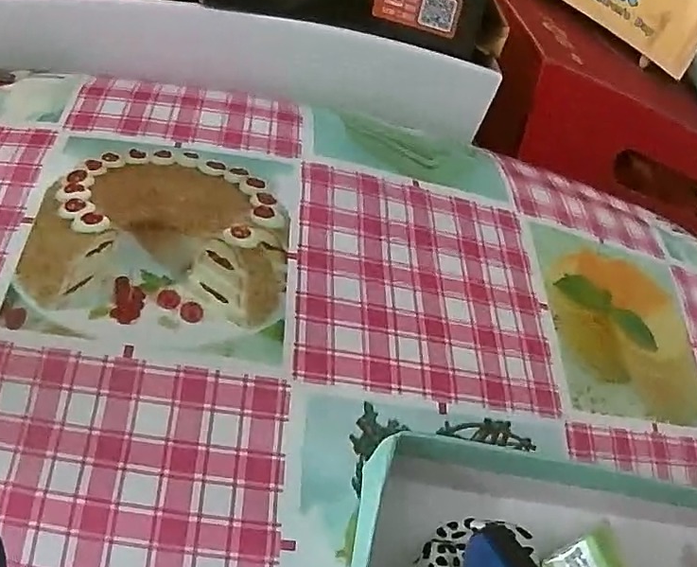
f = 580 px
**Question:** At what distance from the camera does the checked tablecloth at <138, 438> appear in cm? Say it as you would aloud.
**Answer:** eighteen centimetres

**Question:** From the checked tablecloth at <138, 438>, how far is point <672, 372> in cm? Say it as you would aloud.
**Answer:** twenty-seven centimetres

**Question:** Please compare the teal-rimmed white tray at <592, 477> and point <358, 8> and say which is nearer to the camera.
**Answer:** the teal-rimmed white tray at <592, 477>

**Question:** How far is point <672, 372> from where the picture was taken in cm? Say it as you would aloud.
**Answer:** twenty-eight centimetres

**Question:** please estimate depth for point <95, 495>
Measure in cm. Say it as you would aloud.
**Answer:** seventeen centimetres

**Question:** How much further from the lens than point <395, 544> is point <183, 44> in cm? Say it as you would aloud.
**Answer:** fifteen centimetres

**Question:** How far from the camera would you say point <113, 99> is in cm? Say it as you would aloud.
**Answer:** twenty-eight centimetres

